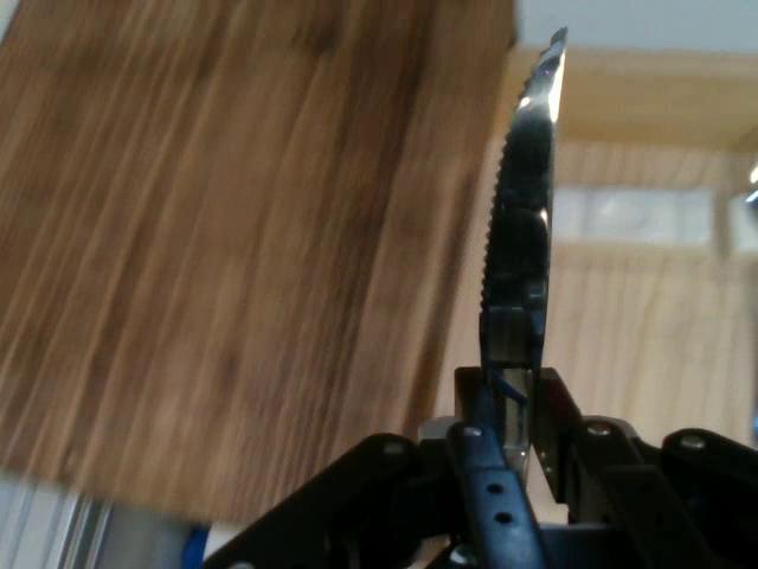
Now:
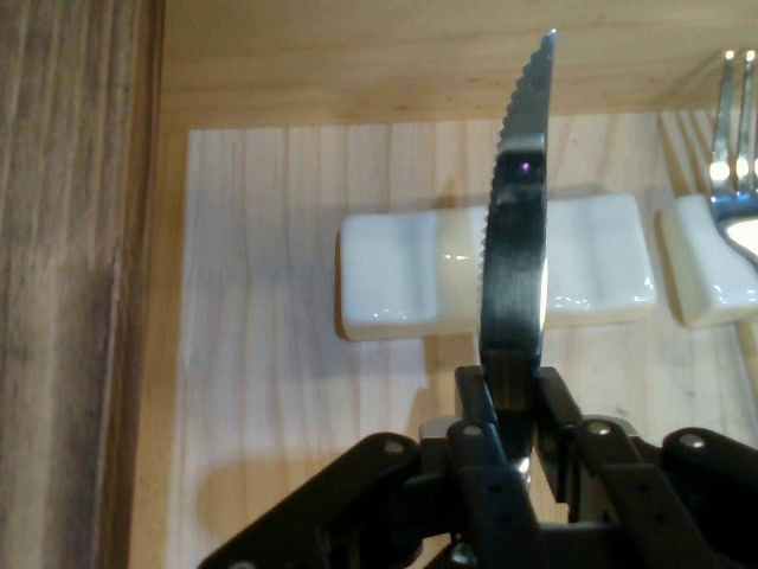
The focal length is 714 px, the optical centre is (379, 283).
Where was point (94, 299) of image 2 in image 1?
[462, 184]
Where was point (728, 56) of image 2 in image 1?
out of view
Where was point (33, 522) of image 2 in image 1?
[434, 252]
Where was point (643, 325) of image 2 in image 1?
[702, 260]
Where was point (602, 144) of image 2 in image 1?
[696, 167]
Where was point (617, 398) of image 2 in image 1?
[681, 295]
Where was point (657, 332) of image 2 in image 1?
[709, 265]
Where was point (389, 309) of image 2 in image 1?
[565, 233]
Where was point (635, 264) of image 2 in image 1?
[701, 228]
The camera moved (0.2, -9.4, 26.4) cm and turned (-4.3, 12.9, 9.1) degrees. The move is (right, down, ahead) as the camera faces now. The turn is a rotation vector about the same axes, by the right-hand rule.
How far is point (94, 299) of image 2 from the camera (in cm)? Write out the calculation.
In image 1: (462, 184)
Lens distortion: small
Corrected for the turn = (462, 184) rotated by (4.3, -12.9, -9.1) degrees = (280, 129)
Parallax in x = 280 - 94 = 186 px
Pixels from centre = 280 - 379 = -99 px
Depth = (focal length · move right - pixels from centre · move ahead) / parallax = (714 · 0.2 - (-99) · 26.4) / 186 = (142.8 - (-2613.6)) / 186 = 2756.4 / 186 = 14.8 cm
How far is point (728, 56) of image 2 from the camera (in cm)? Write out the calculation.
In image 1: out of view, so can't triangulate
Depth ≈ 23.8 cm
